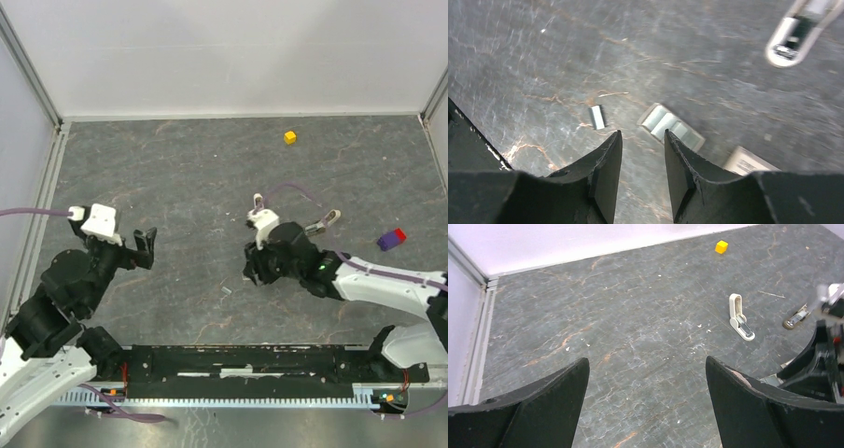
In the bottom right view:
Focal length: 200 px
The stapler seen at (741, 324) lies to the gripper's right.
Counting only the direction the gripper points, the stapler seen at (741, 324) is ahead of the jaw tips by 0.239 m.
